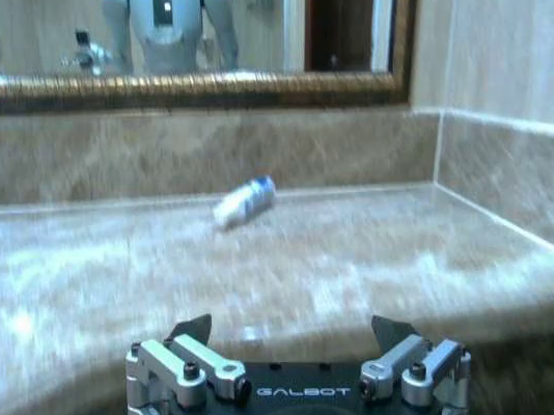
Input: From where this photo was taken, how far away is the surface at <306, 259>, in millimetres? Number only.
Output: 463
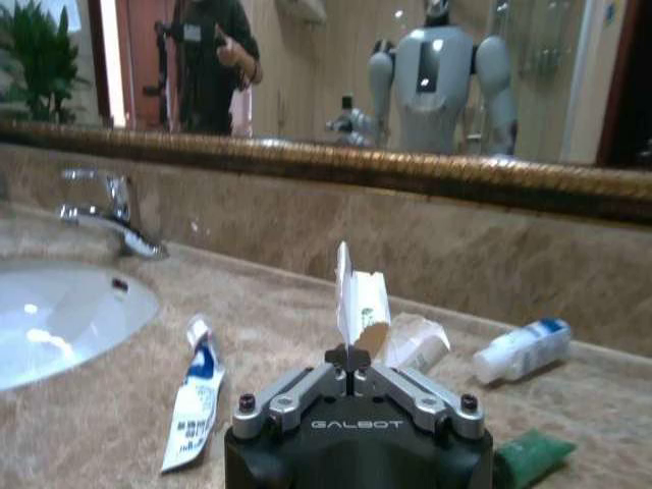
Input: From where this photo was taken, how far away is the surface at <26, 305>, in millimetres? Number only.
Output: 576
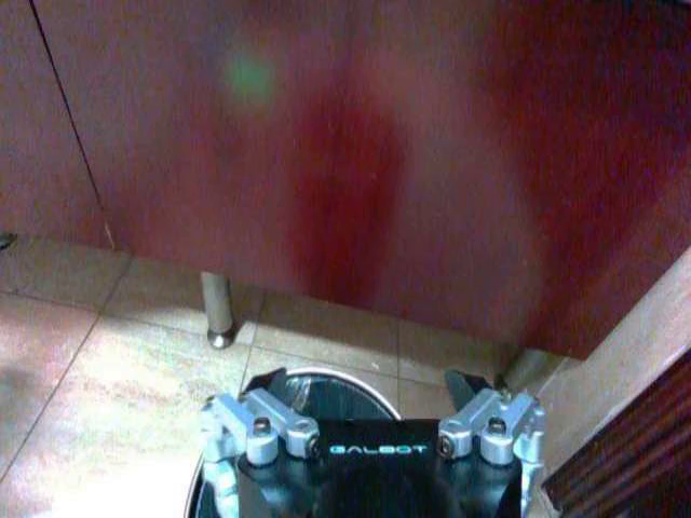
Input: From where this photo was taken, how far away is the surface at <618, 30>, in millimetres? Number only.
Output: 311
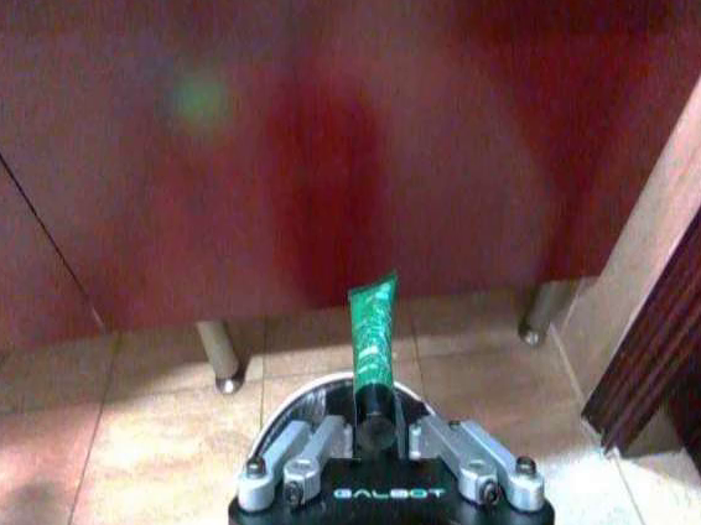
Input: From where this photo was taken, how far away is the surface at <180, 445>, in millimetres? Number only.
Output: 721
